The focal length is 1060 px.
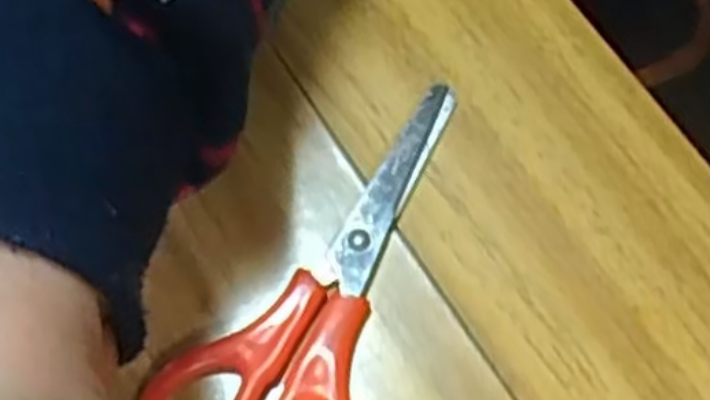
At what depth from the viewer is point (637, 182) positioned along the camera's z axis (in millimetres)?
271

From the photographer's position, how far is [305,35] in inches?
11.42

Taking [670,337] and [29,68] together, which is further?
[670,337]

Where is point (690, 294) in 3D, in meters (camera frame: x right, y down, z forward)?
(0.082, 0.023, 0.259)

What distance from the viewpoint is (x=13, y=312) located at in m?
0.174

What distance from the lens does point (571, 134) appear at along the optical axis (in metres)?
0.277

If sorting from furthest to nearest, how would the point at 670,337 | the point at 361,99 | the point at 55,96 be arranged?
the point at 361,99 → the point at 670,337 → the point at 55,96

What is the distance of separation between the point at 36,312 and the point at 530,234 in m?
0.132

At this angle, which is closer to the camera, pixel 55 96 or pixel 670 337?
pixel 55 96

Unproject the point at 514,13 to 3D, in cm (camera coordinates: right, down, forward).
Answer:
(4.4, -5.1, 29.2)

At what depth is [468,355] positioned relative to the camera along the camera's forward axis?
0.830ft

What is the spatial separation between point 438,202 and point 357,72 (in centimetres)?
4.4

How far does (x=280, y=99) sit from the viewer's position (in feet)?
0.918

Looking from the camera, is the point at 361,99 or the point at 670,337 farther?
the point at 361,99

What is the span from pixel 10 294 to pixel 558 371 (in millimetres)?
132

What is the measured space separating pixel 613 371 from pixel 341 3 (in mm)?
124

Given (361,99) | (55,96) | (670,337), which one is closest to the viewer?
(55,96)

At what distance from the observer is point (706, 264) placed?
10.30 inches

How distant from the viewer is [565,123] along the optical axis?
27.8 cm

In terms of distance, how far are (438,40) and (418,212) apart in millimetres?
51

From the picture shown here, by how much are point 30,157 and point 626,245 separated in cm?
14.9

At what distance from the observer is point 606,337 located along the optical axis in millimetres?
255

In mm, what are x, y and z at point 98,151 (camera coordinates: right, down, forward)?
(-47, -9, 192)
